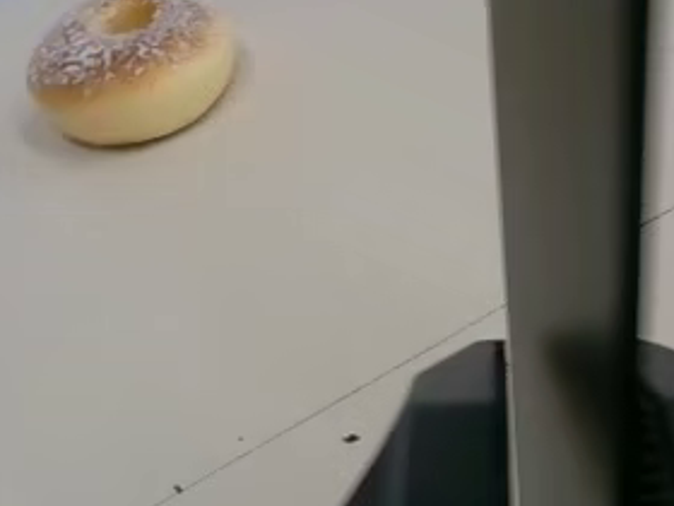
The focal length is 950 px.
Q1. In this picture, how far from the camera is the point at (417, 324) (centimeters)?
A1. Roughly 26.5cm from the viewpoint.

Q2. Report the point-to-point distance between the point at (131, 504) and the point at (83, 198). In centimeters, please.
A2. Around 16.0cm.

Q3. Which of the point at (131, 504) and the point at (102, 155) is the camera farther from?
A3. The point at (102, 155) is the farther one.

